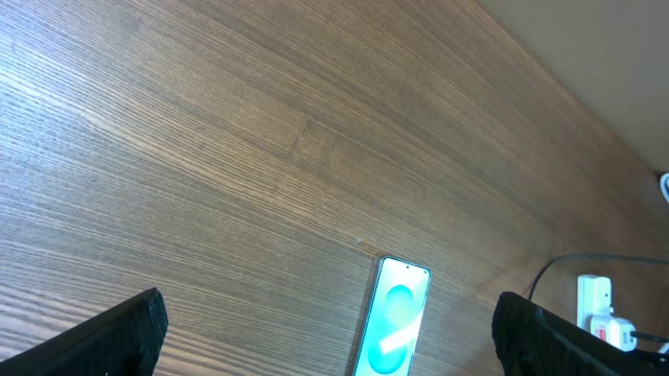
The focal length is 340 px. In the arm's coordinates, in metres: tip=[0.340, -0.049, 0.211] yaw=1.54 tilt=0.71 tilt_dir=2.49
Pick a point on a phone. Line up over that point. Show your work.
Phone: pixel (402, 278)
Where the gripper would land: (218, 249)
Offset right in the picture: about 0.195 m
Offset up in the picture: about -0.035 m
Picture right, in the arm's axes = (cos(yaw), sin(yaw)) = (cos(1.54), sin(1.54)) = (0.031, 1.000)
Picture up, in the arm's axes = (-sin(yaw), cos(yaw)) = (-1.000, 0.031)
Move = offset right * picture right + offset up * picture up = 0.195 * (0.031, 1.000) + (-0.035) * (-1.000, 0.031) = (0.041, 0.194) m
Target = tip + move = (0.340, -0.049) + (0.041, 0.194) = (0.381, 0.145) m
Distance to move = sqrt(0.041^2 + 0.194^2) = 0.198 m
Lined up already (within 0.02 m)? 0.198 >= 0.02, so no
